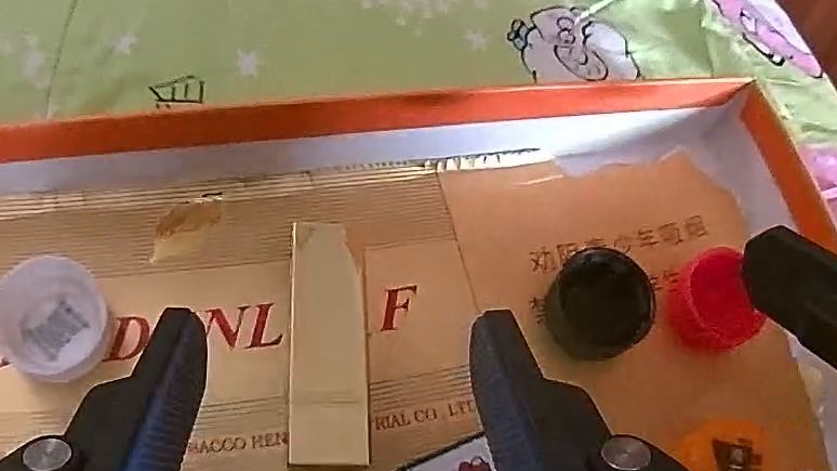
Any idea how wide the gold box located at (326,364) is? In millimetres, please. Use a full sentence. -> Side to side, the width of the gold box located at (326,364) is about 18 mm.
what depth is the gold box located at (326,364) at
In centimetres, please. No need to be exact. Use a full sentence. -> The gold box located at (326,364) appears at a camera distance of 15 cm.
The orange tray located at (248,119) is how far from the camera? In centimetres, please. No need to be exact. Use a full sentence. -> The distance between the lens and the orange tray located at (248,119) is 17 cm.
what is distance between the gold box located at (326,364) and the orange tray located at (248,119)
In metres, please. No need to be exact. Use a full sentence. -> In the real scene, the gold box located at (326,364) and the orange tray located at (248,119) are separated by 0.06 m, point to point.
